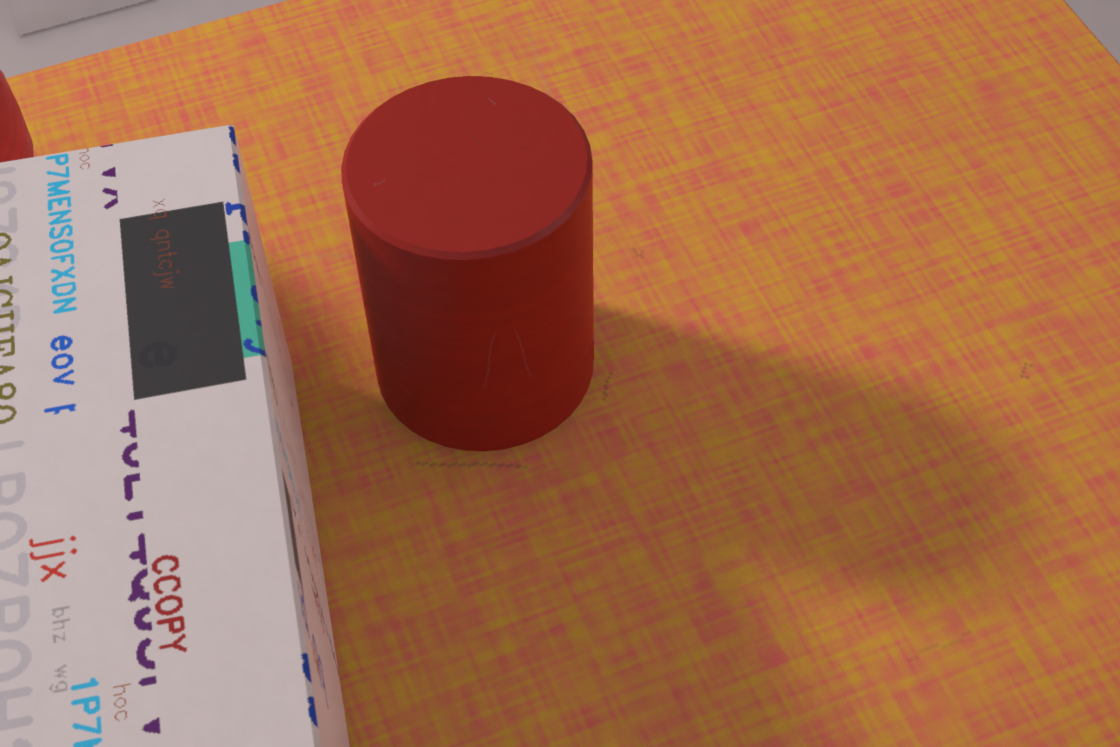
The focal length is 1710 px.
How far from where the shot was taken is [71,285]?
0.911ft

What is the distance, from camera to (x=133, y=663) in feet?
0.777

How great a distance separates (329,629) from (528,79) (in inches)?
6.13

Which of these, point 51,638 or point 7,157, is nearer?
point 51,638

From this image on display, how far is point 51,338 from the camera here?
27.1 centimetres

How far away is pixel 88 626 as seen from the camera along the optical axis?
24.0 centimetres

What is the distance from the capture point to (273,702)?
0.764 ft

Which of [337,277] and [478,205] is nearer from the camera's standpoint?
[478,205]

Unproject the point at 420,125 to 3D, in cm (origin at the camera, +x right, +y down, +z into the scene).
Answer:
(-2.6, -4.5, 31.3)

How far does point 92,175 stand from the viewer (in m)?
0.292

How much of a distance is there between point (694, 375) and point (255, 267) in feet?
0.348

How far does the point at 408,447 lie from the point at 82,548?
104 millimetres

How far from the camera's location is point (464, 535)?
13.07 inches

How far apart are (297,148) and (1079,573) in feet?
0.644

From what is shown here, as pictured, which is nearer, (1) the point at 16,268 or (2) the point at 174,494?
(2) the point at 174,494

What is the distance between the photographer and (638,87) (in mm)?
405

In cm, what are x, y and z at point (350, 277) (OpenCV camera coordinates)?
(-4.6, -2.1, 37.1)

